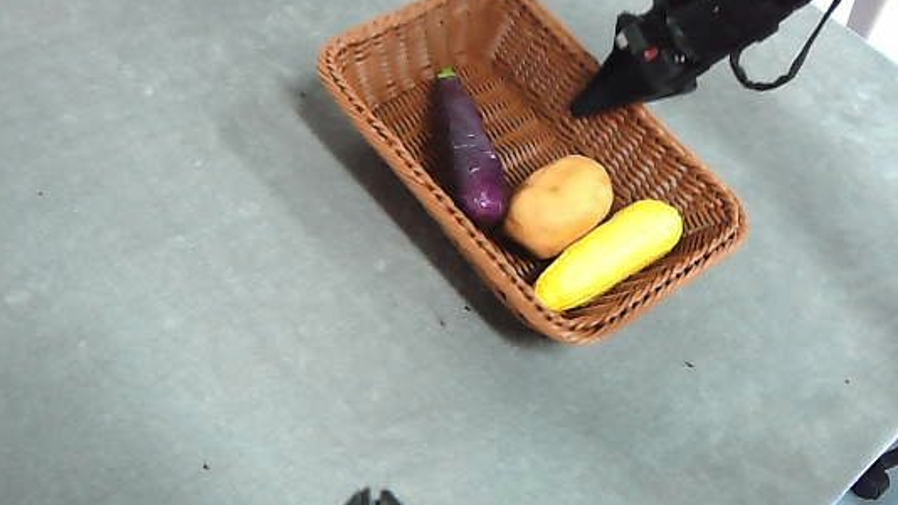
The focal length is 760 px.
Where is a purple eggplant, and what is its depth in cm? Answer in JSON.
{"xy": [478, 175], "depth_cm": 54.5}
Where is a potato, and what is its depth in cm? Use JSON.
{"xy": [567, 196], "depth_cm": 52.5}
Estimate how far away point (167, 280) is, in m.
0.52
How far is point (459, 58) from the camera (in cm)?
64.7
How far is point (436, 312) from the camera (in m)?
0.54
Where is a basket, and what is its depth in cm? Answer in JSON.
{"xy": [522, 66], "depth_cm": 63.3}
